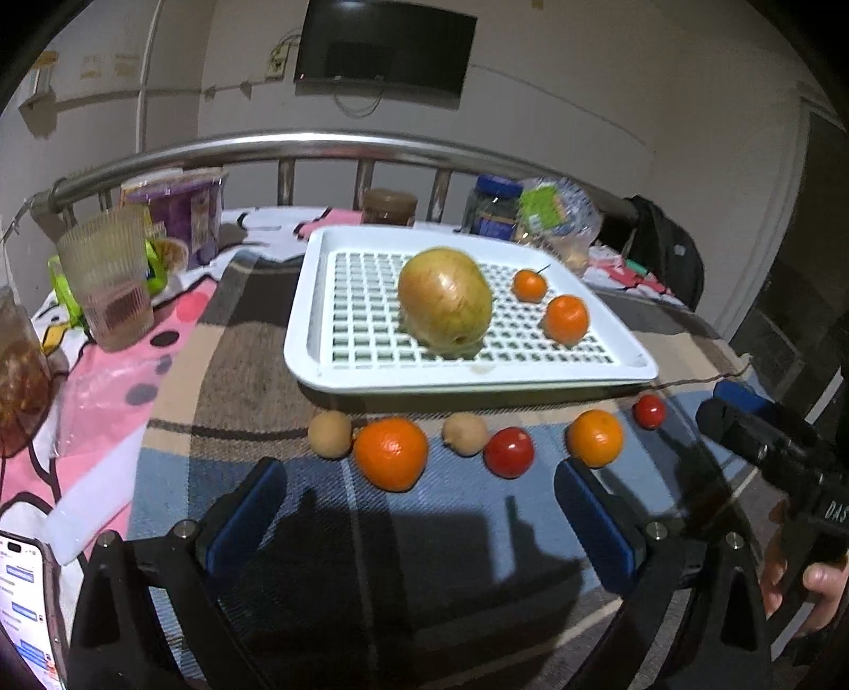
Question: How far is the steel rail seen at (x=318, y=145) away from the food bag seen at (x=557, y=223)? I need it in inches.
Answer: approximately 16.1in

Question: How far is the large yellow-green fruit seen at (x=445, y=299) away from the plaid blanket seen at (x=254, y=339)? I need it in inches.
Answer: approximately 5.6in

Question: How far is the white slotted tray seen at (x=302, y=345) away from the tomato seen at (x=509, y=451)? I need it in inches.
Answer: approximately 5.3in

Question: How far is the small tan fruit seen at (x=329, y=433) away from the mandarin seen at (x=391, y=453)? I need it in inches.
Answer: approximately 1.5in

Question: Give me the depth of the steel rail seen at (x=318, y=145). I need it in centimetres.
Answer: approximately 43.9cm

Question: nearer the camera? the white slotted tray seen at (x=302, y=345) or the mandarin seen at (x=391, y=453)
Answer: the mandarin

